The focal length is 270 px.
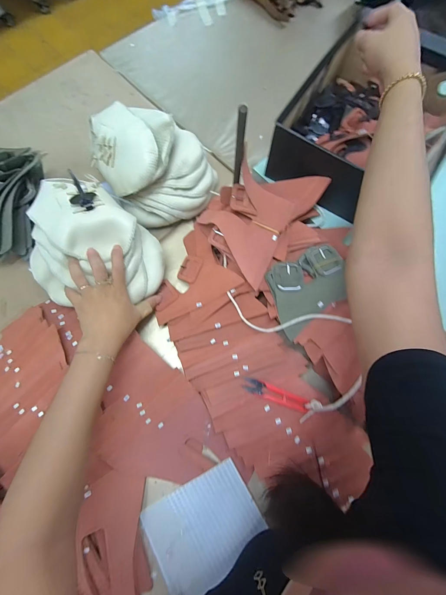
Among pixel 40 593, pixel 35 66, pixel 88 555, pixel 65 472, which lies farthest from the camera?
pixel 35 66

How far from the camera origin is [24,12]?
1.66 m

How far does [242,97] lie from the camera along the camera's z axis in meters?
0.61

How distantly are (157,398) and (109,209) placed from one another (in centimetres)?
29.9

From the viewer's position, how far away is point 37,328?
0.43 metres

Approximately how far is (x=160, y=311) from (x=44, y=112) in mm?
539

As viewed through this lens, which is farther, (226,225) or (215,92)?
(215,92)

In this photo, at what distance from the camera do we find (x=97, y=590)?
357 millimetres

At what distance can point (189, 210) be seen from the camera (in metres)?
0.49

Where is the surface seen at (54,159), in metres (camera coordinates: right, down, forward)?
(-0.351, -0.288, 0.559)

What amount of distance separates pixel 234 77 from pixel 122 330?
625mm

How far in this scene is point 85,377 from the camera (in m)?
0.33

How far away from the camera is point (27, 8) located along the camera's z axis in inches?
65.53

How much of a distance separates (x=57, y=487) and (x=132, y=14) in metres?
2.38

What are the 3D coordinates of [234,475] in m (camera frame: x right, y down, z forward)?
(0.018, 0.262, 0.395)

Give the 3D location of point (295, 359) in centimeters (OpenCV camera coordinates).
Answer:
(11.3, 9.8, 42.0)

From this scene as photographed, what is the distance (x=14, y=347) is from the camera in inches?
17.17

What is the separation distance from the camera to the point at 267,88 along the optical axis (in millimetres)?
617

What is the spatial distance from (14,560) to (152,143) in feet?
1.66

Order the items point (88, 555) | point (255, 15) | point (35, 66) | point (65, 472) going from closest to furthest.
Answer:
point (65, 472), point (88, 555), point (255, 15), point (35, 66)

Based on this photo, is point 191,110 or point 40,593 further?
point 191,110

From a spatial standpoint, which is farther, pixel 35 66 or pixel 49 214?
pixel 35 66

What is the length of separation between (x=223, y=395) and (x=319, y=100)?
0.59m
